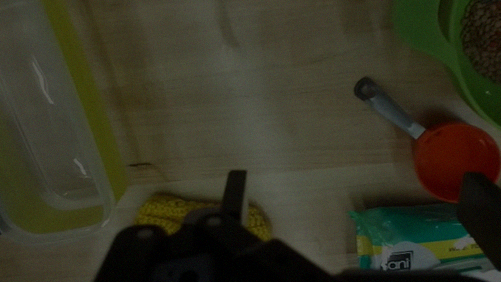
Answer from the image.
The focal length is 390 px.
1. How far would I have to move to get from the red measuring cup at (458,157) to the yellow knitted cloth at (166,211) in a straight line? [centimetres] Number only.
30.1
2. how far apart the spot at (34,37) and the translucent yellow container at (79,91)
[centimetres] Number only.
9.1
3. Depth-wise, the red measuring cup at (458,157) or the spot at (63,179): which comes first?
red measuring cup at (458,157)
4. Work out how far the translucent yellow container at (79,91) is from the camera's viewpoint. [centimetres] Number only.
34.6
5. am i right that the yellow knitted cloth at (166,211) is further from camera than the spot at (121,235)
yes
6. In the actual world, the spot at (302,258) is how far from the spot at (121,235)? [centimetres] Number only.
5.0
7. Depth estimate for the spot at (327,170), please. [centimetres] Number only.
39.8
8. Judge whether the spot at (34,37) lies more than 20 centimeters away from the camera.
yes
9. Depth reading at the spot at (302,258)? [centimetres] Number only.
9.1
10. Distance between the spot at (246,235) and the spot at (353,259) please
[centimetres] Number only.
35.9
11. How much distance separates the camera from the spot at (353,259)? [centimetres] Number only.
42.9
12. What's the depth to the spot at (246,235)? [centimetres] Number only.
10.8
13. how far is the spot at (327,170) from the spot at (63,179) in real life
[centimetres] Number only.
27.7
